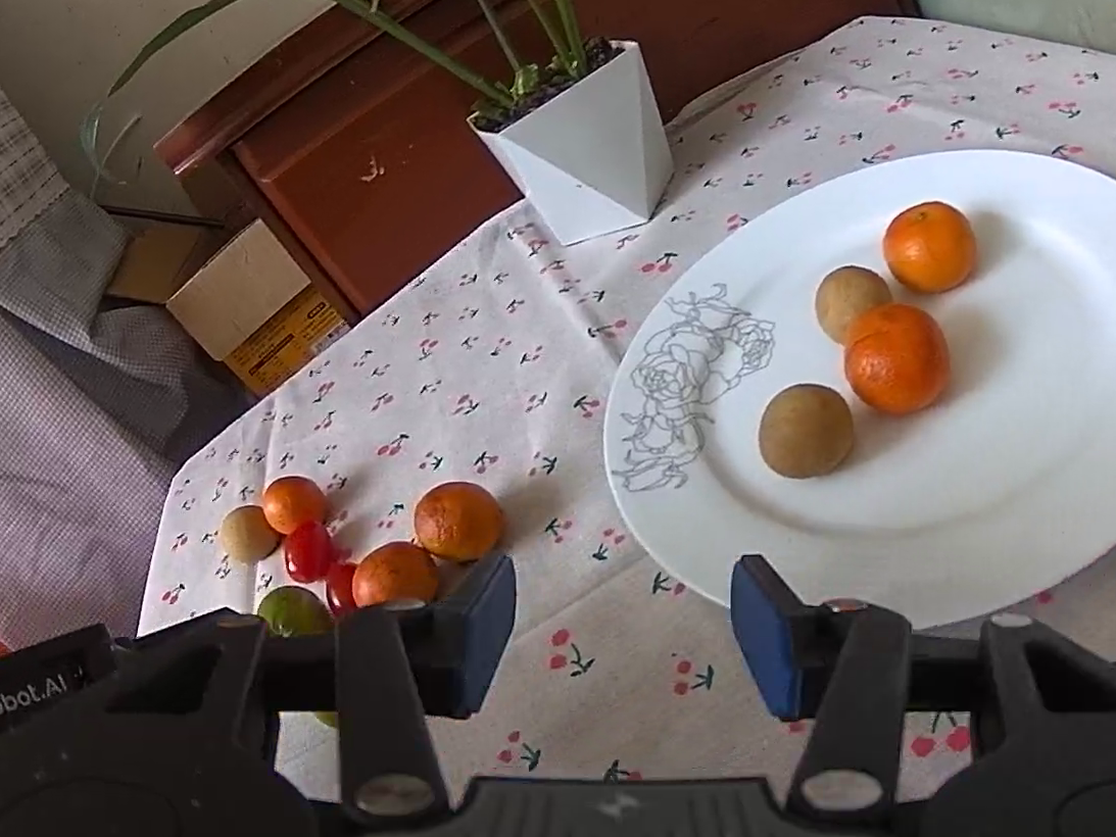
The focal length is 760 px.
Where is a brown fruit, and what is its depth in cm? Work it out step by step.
Location: (806, 431)
Opposite edges: (759, 431), (853, 431)
Apparent span = 853 − 759 = 94 px
Actual span ≈ 2.7 cm
Distance from the camera = focal length × actual span / apparent span = 760 × 2.7 / 94 = 21.8 cm
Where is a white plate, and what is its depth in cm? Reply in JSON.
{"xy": [1083, 335], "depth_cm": 20.0}
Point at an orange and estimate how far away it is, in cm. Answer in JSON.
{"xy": [930, 247], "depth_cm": 23.2}
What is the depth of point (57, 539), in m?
0.486
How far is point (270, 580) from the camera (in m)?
0.318
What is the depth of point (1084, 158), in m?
0.255
